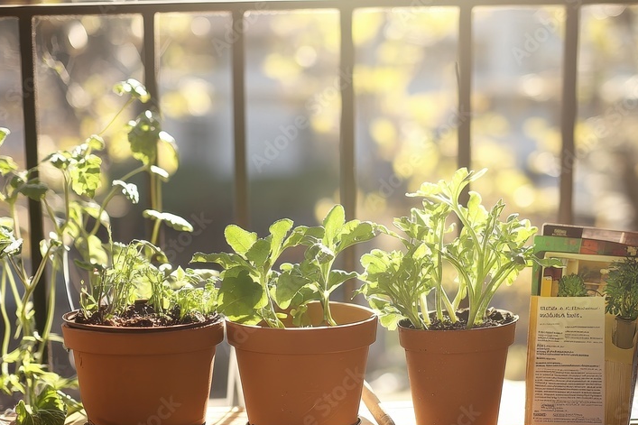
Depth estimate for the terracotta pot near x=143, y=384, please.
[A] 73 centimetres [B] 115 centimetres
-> [A] 73 centimetres
